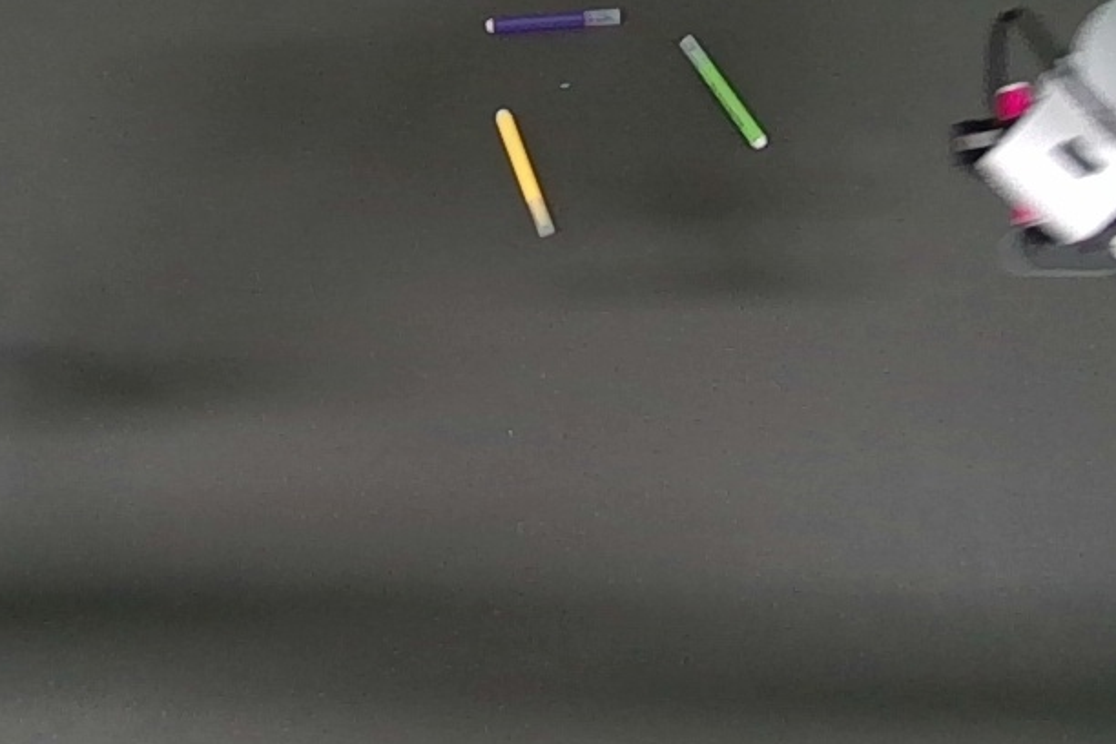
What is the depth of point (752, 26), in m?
1.168
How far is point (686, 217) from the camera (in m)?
1.106
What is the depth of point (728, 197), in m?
1.109
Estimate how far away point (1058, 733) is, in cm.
93.7
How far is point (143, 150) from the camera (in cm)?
115.1
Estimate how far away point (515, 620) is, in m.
0.988
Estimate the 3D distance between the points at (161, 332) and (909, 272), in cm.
68.1
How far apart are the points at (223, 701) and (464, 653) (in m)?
0.201
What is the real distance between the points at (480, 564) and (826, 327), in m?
0.370
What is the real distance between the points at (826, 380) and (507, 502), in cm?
30.0
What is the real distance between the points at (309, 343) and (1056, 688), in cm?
67.9
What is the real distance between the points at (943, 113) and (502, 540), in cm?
57.4
